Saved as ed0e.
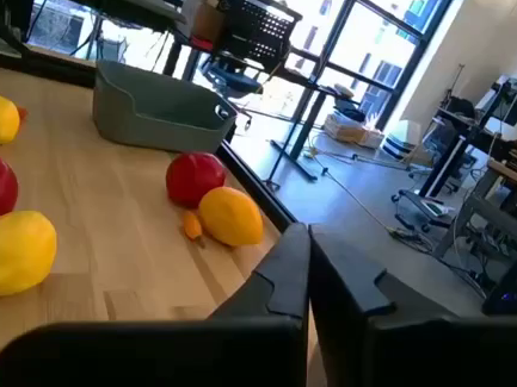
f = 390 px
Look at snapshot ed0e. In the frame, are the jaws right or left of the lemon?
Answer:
Right
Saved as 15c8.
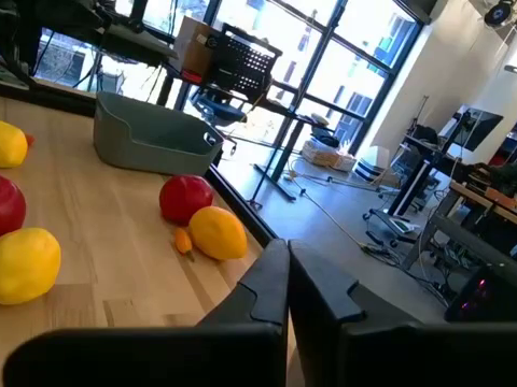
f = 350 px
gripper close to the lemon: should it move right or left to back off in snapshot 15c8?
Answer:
Right
